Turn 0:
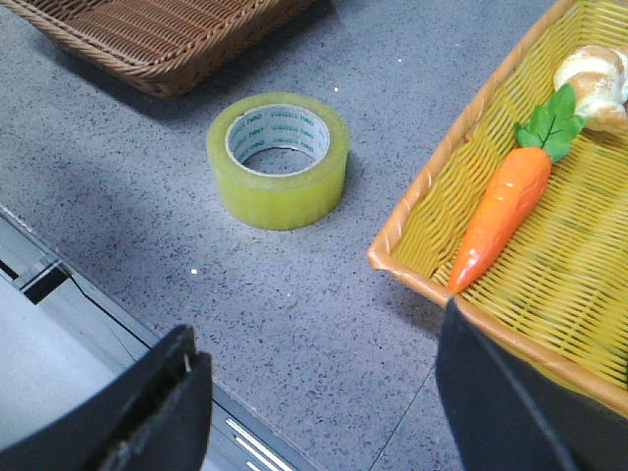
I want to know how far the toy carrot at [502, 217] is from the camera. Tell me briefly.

13.7 inches or so.

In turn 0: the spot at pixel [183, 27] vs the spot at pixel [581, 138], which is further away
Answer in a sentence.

The spot at pixel [183, 27] is further.

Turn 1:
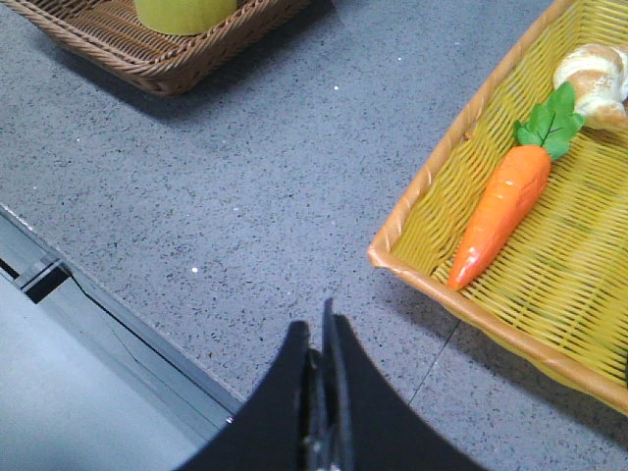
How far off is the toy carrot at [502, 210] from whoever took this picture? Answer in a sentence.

The camera is 13.8 inches from the toy carrot at [502, 210].

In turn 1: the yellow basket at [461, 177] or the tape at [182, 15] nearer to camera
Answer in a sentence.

The closer one is the yellow basket.

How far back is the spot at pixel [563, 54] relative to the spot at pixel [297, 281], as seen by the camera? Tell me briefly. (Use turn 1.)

3.8 inches, approximately.

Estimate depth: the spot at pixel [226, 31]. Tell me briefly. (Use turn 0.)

Depth: 16.9 inches.

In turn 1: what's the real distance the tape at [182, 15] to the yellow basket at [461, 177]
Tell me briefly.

Roughly 12.8 inches.

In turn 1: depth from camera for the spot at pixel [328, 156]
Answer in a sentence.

I'd say 16.9 inches.

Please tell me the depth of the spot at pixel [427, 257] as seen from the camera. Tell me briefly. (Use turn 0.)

13.2 inches.

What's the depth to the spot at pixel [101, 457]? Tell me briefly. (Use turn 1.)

36.8 inches.

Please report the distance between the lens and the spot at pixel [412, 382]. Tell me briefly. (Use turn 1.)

Roughly 12.3 inches.

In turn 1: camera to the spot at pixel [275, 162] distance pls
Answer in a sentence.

The depth is 16.8 inches.

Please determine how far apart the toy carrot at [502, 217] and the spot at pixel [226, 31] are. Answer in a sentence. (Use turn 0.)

That's roughly 11.1 inches.

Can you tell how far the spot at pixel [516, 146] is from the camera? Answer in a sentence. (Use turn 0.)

The spot at pixel [516, 146] sits about 16.2 inches away.

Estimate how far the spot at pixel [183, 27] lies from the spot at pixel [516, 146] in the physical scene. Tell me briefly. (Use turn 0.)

Looks like 14.2 inches.

